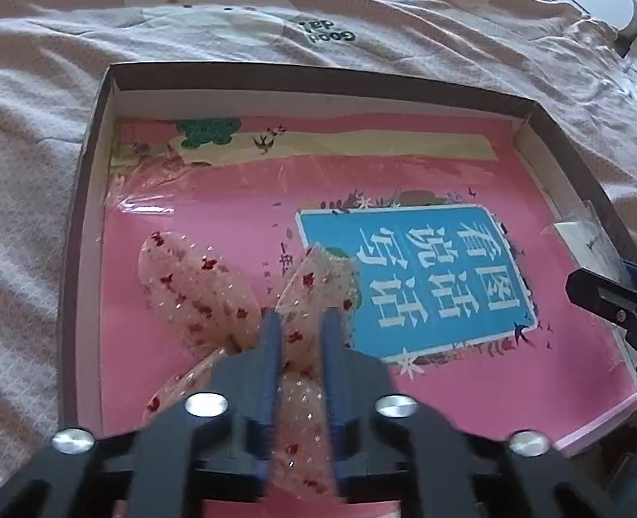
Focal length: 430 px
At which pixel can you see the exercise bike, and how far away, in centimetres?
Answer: I don't see the exercise bike anywhere in the frame.
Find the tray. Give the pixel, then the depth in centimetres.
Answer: (77, 264), 13.8 cm
